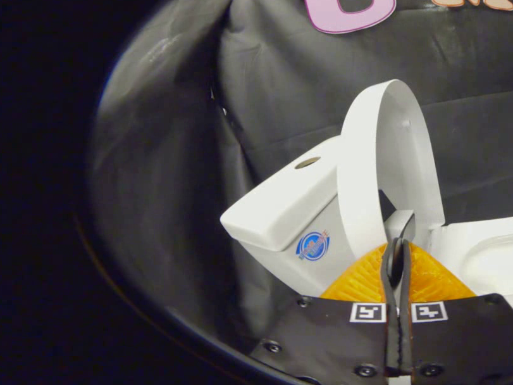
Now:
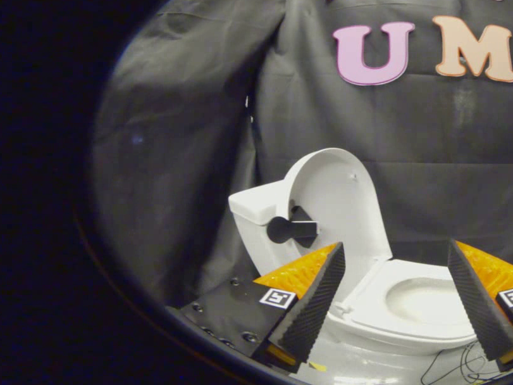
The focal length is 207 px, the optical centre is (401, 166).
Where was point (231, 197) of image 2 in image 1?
[227, 217]
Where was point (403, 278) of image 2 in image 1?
[472, 245]
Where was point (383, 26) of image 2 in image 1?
out of view
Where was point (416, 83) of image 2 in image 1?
[411, 19]
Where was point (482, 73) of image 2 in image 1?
[481, 2]
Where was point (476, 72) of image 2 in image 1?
[475, 2]
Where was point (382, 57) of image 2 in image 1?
[363, 0]
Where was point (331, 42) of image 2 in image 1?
[296, 2]
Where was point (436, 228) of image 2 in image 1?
[475, 177]
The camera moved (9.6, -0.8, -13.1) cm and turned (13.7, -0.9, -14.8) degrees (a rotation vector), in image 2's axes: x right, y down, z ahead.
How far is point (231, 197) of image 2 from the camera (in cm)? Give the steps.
Same point in image 1: (227, 217)
Lens distortion: too large to triangulate
Depth ≈ 30.1 cm
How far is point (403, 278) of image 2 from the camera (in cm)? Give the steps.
Same point in image 1: (472, 245)
Lens distortion: too large to triangulate
Depth ≈ 49.5 cm
